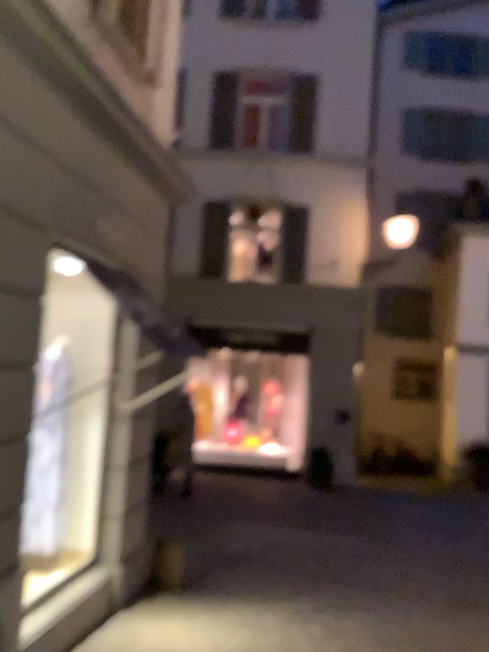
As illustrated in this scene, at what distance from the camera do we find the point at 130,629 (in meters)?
4.92

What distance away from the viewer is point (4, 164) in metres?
4.19

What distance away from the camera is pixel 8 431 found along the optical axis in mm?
4413

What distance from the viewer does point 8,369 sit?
173 inches

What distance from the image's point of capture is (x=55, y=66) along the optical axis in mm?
4646

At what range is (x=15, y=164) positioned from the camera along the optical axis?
4331mm

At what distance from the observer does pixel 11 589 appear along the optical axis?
4456mm

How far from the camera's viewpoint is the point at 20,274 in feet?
14.7
